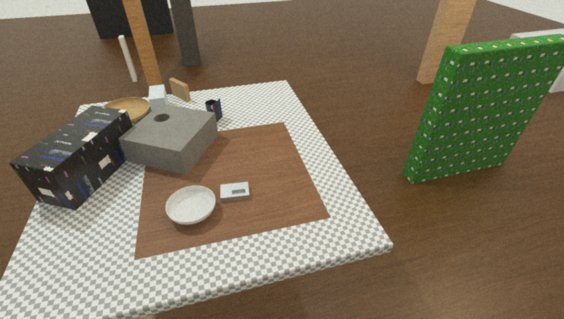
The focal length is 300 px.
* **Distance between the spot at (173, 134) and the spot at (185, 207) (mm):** 207
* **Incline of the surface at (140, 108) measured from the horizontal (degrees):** 0
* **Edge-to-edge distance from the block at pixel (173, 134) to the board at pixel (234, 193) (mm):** 107
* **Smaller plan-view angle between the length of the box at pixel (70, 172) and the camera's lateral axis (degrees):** 76
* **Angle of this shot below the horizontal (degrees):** 40
